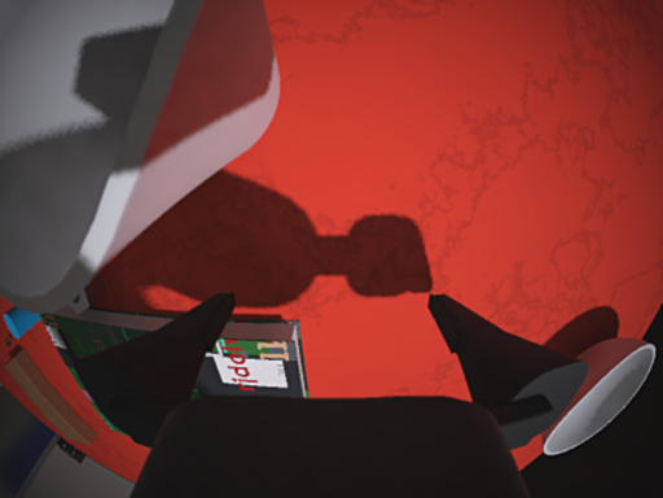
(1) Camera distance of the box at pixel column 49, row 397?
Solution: 18.0cm
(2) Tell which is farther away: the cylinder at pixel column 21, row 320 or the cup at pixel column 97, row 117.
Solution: the cylinder
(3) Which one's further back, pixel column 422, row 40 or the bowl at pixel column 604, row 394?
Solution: the bowl at pixel column 604, row 394
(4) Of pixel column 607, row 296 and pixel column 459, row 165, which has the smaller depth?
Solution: pixel column 459, row 165
